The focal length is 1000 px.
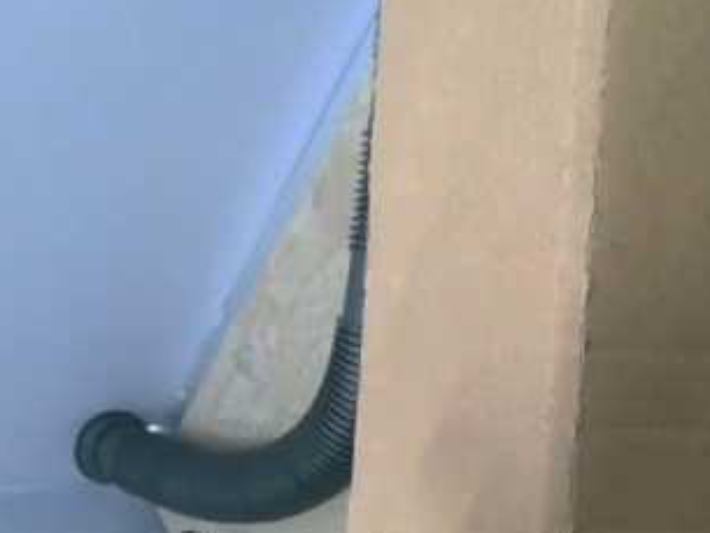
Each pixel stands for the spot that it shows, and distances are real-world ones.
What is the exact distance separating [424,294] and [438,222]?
0.47 inches

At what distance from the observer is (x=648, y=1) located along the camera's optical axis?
0.435ft

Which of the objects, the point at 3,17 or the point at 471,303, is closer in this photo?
the point at 471,303

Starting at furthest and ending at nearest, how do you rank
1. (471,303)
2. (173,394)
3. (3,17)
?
(173,394)
(3,17)
(471,303)

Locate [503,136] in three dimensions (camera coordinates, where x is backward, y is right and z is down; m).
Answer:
(-0.149, 0.022, -0.019)

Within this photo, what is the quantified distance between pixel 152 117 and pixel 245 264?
0.12m

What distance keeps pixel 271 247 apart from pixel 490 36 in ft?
1.70

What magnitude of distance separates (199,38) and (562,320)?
1.587 feet

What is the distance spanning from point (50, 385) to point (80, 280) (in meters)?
0.09

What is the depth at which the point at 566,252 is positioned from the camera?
13.3cm

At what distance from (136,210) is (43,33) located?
0.414 ft

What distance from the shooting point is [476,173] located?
0.508 ft

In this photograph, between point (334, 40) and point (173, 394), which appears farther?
point (173, 394)

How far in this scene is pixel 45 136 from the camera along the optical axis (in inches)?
23.09

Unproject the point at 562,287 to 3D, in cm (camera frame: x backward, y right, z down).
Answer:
(-13.3, 2.8, 0.3)

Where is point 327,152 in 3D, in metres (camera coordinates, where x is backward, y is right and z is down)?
(-0.626, -0.013, -0.067)

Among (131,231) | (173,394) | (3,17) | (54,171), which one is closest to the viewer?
(3,17)

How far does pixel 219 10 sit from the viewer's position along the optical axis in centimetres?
57.8

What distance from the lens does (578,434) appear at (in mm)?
130

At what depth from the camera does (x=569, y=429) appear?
0.13m

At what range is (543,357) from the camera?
0.442 feet

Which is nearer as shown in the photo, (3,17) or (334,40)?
(3,17)

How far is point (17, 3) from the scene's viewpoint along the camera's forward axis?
1.752ft
